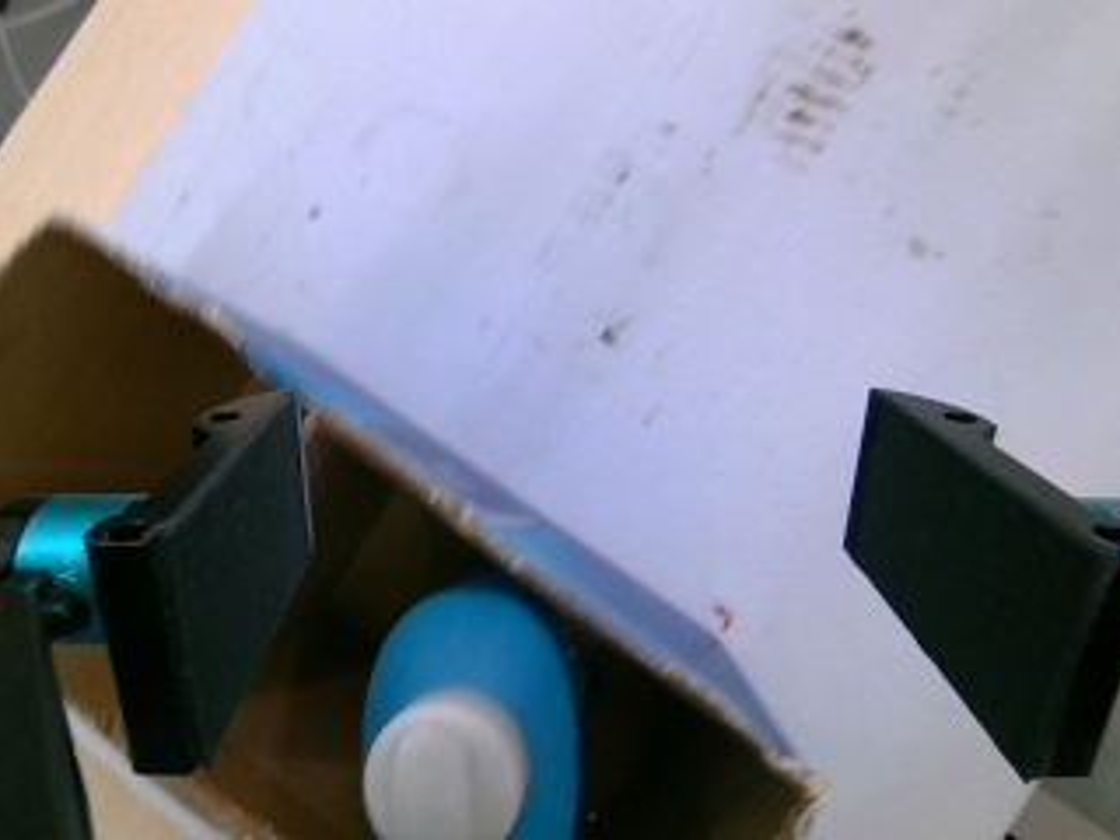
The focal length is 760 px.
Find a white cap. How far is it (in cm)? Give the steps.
Position in the image: (449, 761)
Opposite edges: (369, 764), (526, 764)
Apparent size = 526 − 369 = 157 px
Real size ≈ 3.1 cm
Depth = focal length × real size / apparent size = 760 × 3.1 / 157 = 15.0 cm
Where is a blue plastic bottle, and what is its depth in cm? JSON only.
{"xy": [470, 705], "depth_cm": 15.4}
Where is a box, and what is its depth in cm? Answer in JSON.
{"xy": [78, 376], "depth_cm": 26.1}
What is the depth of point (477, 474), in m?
0.351
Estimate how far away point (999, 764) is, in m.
0.320
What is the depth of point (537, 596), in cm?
19.8
